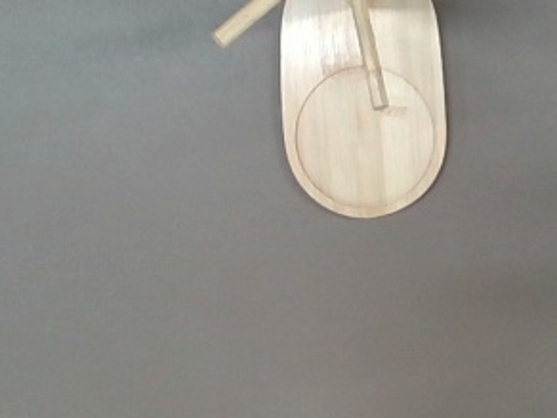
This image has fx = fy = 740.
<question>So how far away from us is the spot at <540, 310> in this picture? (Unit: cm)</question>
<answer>It's 63.8 cm away.</answer>
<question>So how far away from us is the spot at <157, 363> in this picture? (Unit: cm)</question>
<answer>It's 69.1 cm away.</answer>
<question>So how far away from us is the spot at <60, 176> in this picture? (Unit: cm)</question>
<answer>It's 67.5 cm away.</answer>
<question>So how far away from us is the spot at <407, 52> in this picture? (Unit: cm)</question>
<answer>It's 61.0 cm away.</answer>
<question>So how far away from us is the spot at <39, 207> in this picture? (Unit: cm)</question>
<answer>It's 68.2 cm away.</answer>
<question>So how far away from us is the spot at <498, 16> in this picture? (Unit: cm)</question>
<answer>It's 60.6 cm away.</answer>
